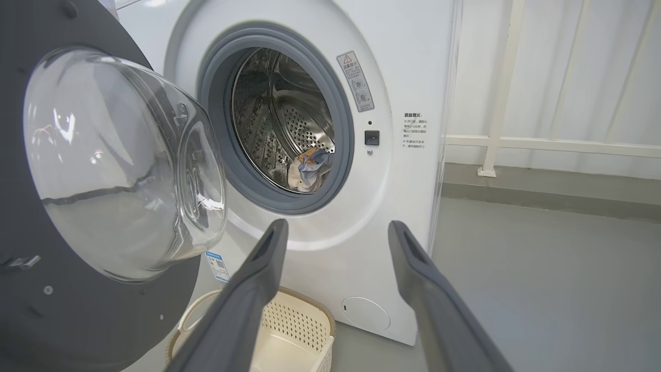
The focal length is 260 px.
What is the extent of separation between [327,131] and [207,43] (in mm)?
376

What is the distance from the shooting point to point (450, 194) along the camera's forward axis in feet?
3.485

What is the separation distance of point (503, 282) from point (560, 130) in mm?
680

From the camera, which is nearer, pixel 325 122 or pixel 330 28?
pixel 330 28

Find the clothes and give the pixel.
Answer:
(309, 168)

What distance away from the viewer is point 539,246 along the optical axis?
30.94 inches

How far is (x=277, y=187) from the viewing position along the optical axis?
0.587m

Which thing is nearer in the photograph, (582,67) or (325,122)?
(325,122)

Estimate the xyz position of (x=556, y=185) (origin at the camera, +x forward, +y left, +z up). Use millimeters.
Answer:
(974, -896, 2)

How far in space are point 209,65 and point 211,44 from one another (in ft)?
0.112

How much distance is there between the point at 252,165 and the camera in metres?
0.584

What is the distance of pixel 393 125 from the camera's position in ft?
1.097

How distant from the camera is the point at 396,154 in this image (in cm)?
35.0

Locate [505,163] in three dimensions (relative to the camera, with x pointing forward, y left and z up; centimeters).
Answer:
(109.7, -77.1, 9.8)

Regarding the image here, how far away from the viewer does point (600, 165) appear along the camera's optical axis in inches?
38.15

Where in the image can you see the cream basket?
[294,336]

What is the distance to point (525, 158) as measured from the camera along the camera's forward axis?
106.1 centimetres

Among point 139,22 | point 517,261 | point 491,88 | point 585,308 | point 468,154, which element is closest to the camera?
point 139,22

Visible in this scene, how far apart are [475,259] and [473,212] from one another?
0.294 m

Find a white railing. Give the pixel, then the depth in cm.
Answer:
[516, 140], 96.2 cm
